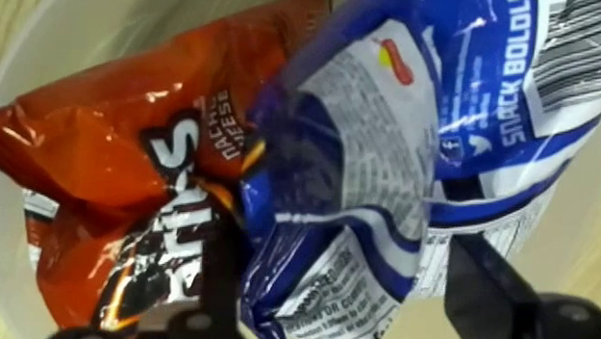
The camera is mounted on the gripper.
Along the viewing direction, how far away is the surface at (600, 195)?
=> 352 millimeters.
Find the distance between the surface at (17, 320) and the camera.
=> 210 millimeters.
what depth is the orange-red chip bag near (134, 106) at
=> 188 millimeters.
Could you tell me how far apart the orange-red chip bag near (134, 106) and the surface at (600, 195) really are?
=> 250 millimeters.
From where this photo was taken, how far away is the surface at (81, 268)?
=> 198 millimeters.
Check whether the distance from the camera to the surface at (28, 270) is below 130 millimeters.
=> No.
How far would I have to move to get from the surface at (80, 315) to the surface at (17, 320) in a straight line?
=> 26 millimeters.
